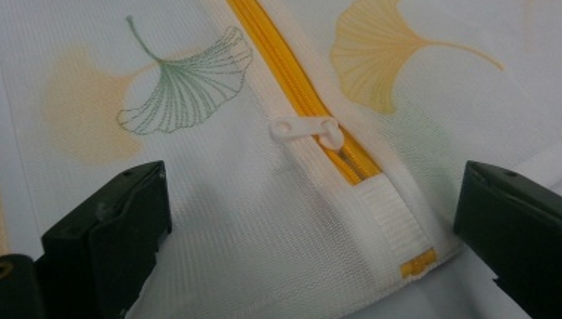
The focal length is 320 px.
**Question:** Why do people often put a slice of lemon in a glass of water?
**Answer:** It adds a fresh, slightly tart flavor to the water.

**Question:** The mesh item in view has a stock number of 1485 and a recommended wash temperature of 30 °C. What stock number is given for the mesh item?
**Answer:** 1485

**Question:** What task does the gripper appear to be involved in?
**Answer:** Handling a zippered mesh bag, perhaps working its zipper

**Question:** Estimate the distance between the camera and the white plastic slider located at (307, 129). Tell me briefly.
**Answer:** About 109 millimetres from the camera.

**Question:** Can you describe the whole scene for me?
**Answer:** A white mesh fabric item printed with fan-shaped leaves in green and yellow lies on a pale surface. A yellow-orange zipper with a white pull runs across it. Two dark gripper fingers reach in from the left and right edges.

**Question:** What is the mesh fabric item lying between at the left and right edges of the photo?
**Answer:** It lies between the two dark gripper fingers.

**Question:** Determine the distance from the white plastic slider located at (307, 129) to the point located at (282, 63). Tell me briefly.
**Answer:** Looks like 31 millimetres.

